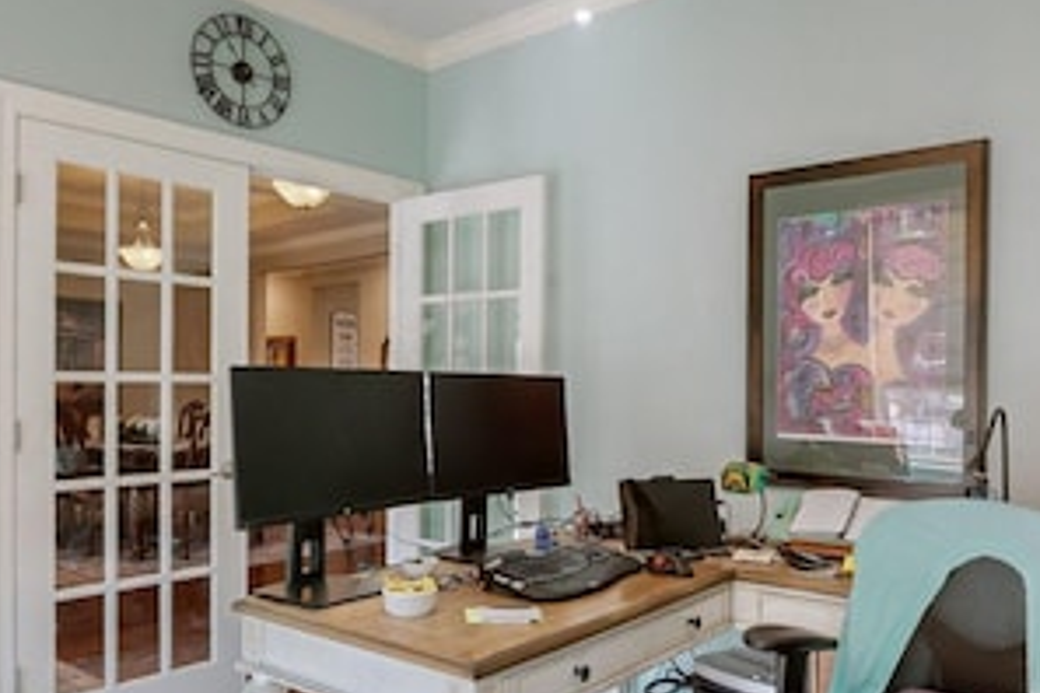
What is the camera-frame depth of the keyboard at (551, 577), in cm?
198.7
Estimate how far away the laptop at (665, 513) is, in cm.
236.9
